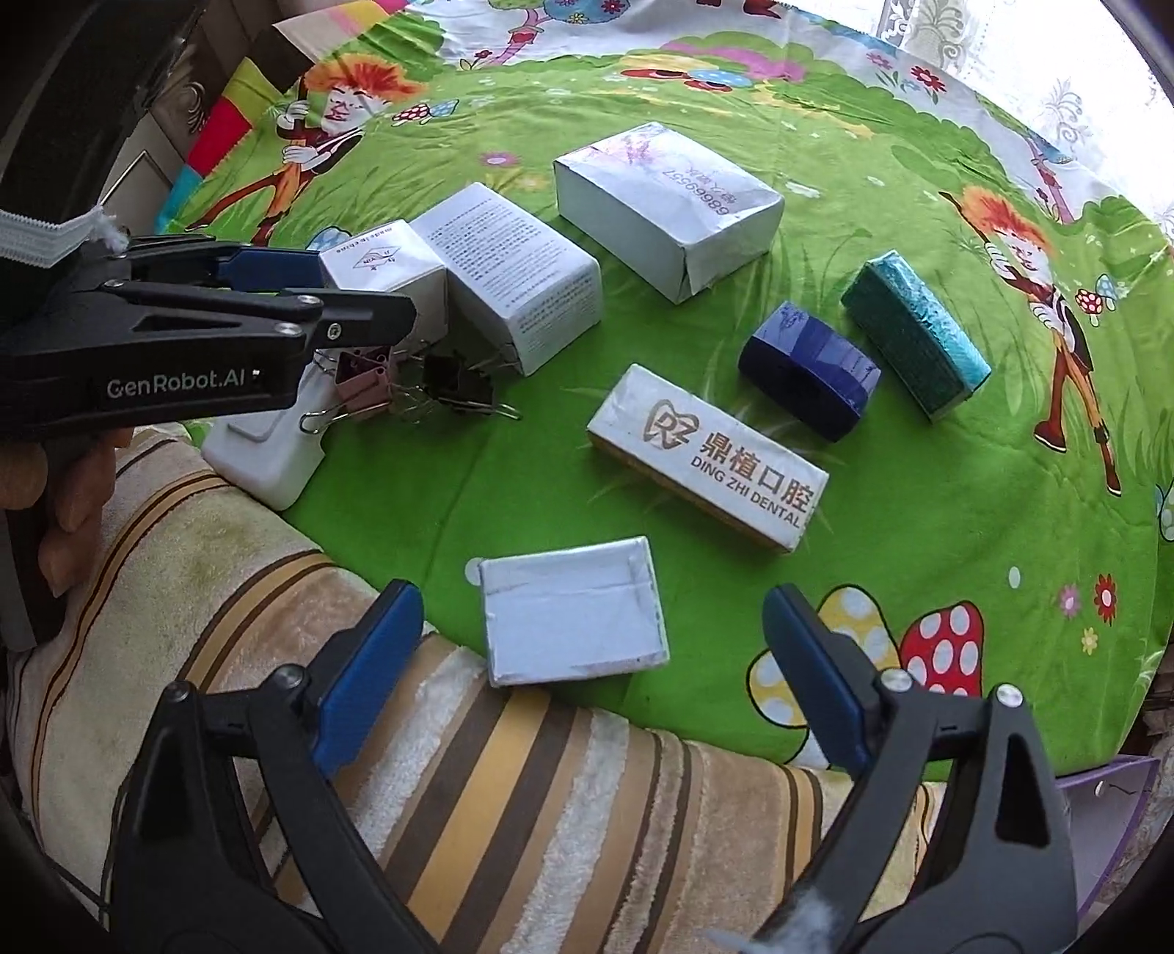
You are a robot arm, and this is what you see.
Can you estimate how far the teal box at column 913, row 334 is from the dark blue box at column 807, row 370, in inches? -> 2.4 inches
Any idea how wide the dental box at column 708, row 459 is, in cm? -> Maybe 3.2 centimeters.
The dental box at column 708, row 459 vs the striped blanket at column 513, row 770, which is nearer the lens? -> The striped blanket is closest.
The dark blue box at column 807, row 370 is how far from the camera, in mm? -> Roughly 141 millimeters from the viewpoint.
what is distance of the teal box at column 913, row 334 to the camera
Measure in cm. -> About 14.5 centimeters.
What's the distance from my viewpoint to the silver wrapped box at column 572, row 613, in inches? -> Somewhere near 4.1 inches.
